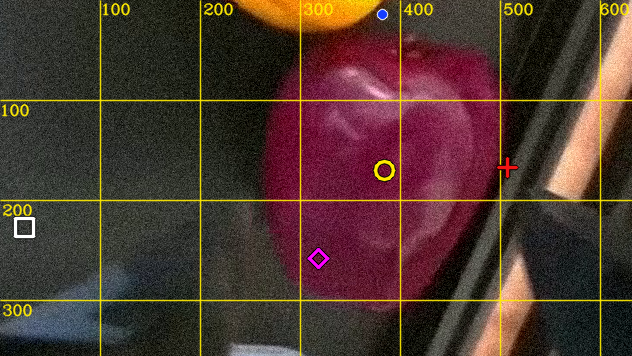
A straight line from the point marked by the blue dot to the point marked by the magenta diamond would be 93 millimetres long.
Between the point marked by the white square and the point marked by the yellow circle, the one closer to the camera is the point marked by the yellow circle.
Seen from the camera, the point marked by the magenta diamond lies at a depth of 159 millimetres.
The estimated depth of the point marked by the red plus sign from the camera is 212 millimetres.
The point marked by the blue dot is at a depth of 198 millimetres.
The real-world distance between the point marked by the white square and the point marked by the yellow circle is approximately 125 millimetres.
